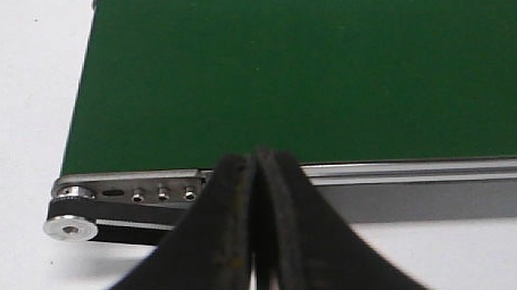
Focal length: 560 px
Would a 0.5 metres advance of the TCP along its approach vector fall short of the green belt at [342, 69]?
=> no
sideways move needed to align with the green belt at [342, 69]?
=> right by 0.062 metres
